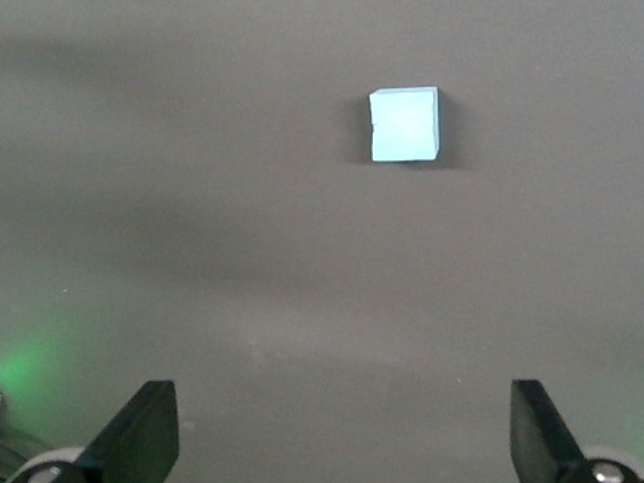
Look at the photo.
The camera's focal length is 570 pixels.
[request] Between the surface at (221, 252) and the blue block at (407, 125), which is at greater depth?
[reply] The surface at (221, 252)
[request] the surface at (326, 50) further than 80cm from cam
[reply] No
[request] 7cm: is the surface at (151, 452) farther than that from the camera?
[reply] Yes
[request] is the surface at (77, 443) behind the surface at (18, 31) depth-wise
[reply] Yes
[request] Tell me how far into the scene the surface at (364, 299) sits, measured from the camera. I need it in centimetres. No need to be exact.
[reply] Roughly 64cm
